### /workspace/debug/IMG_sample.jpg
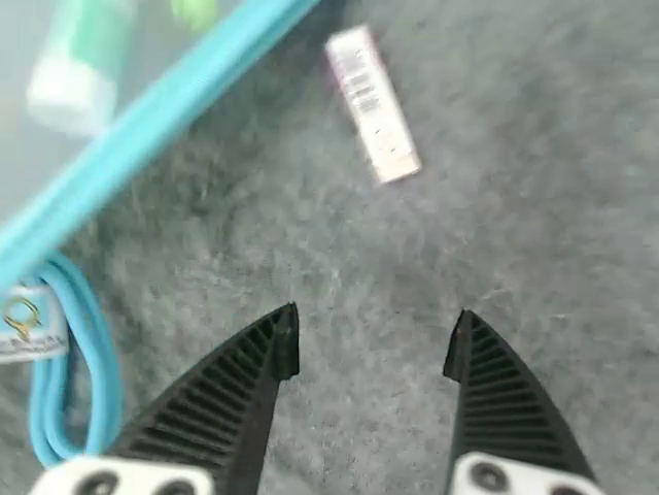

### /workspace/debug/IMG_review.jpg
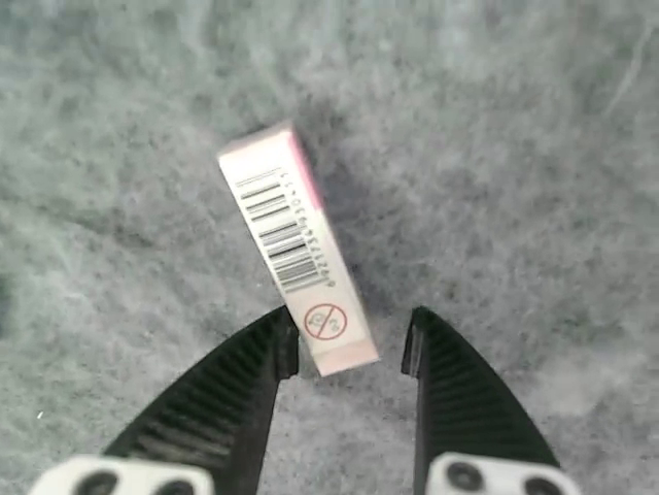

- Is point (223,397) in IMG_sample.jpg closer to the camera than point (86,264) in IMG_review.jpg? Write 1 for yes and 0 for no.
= 1
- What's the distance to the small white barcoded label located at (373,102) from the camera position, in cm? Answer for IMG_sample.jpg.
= 18.6
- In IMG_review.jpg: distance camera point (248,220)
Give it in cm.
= 10.7
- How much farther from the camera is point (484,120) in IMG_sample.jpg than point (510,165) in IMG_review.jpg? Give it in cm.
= 9.7
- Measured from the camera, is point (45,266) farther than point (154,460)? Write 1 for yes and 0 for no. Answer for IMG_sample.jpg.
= 1
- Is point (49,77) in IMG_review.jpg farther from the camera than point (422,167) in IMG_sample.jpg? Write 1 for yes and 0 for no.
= 0
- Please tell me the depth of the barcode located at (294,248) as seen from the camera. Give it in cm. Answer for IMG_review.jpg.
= 11.0
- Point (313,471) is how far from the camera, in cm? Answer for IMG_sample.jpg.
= 19.9
